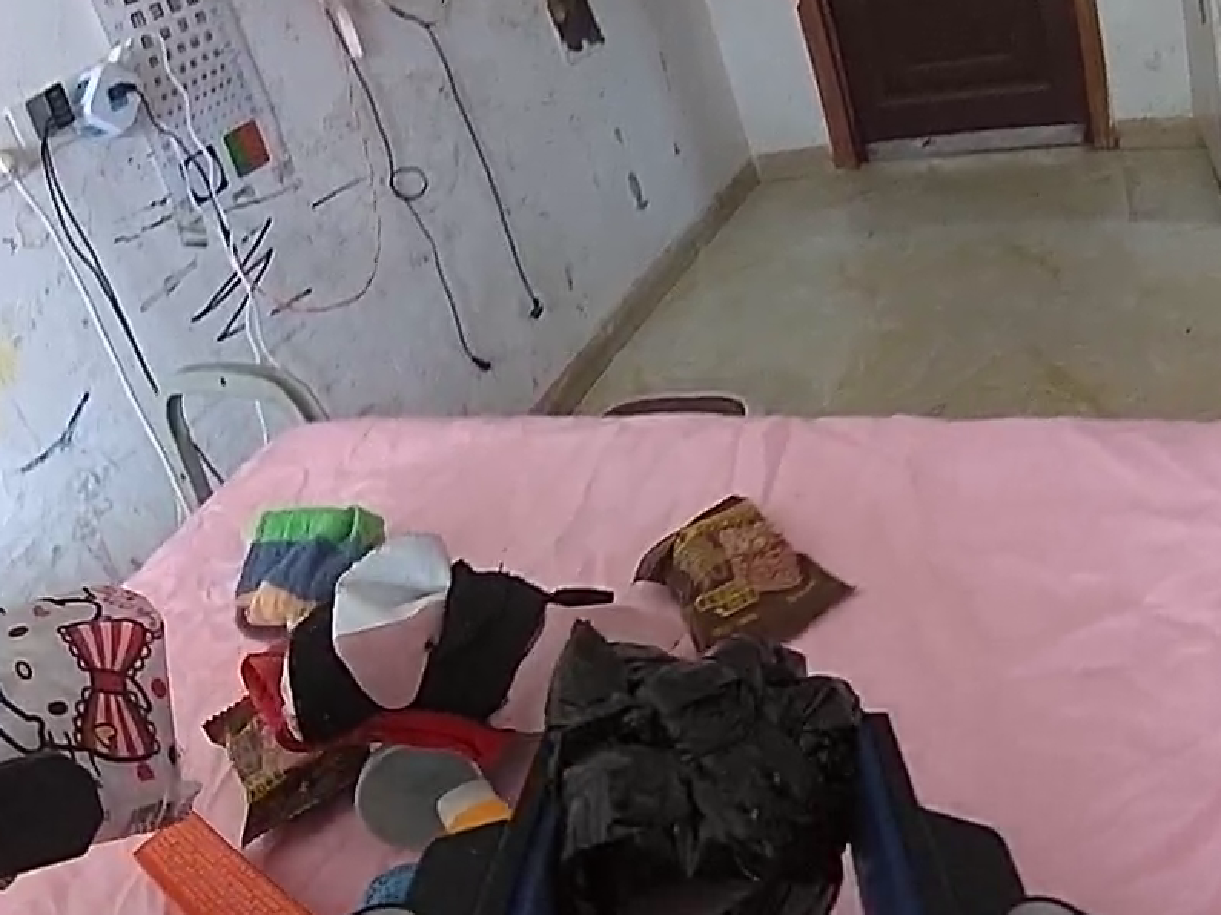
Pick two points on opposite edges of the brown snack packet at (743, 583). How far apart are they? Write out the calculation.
Actual size: about 4.5 cm
Edges: (690, 522), (791, 637)
Size in pixels = sqrt((791 - 690)^2 + (637 - 522)^2) = 153 px
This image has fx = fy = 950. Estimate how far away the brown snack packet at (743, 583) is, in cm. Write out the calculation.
Distance = focal length * actual size / size in pixels = 950 * 4.5 / 153 = 27.9 cm
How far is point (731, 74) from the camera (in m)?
2.756
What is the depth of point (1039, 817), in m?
0.190
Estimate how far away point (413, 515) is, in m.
0.361
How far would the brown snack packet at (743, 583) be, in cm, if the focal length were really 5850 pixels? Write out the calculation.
Distance = focal length * actual size / size in pixels = 5850 * 4.5 / 153 = 172.1 cm
